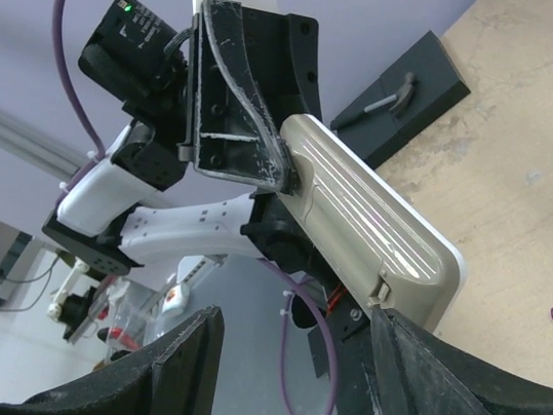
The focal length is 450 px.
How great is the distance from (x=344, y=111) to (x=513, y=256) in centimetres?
41.4

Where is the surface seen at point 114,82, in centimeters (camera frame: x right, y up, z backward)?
(-11.8, 9.1, -33.4)

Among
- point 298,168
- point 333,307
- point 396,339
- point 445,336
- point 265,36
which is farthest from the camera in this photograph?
point 333,307

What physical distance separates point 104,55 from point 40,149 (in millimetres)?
501

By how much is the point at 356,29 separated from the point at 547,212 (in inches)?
16.61

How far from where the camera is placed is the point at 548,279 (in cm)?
35.2

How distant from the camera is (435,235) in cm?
15.6

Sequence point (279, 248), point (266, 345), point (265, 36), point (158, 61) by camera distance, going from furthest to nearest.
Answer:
point (266, 345), point (279, 248), point (158, 61), point (265, 36)

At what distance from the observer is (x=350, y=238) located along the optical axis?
0.180 metres

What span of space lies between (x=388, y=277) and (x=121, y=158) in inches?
12.58

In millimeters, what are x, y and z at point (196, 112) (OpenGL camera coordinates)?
(-46, 55, -265)

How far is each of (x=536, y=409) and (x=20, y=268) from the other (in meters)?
1.351

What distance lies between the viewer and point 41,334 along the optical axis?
274.5 cm

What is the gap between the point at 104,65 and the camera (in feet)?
1.060

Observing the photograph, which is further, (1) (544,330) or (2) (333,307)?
(2) (333,307)

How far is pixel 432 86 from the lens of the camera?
1.891 feet

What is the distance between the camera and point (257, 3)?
0.282 meters

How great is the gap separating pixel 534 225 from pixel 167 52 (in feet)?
1.115

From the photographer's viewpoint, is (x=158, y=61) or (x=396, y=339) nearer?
(x=396, y=339)

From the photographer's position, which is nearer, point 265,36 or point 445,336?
point 265,36

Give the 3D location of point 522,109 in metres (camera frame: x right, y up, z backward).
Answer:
(0.265, 0.106, -0.466)

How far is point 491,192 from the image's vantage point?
44.4 cm

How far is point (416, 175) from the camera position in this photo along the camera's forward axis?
55.2 cm
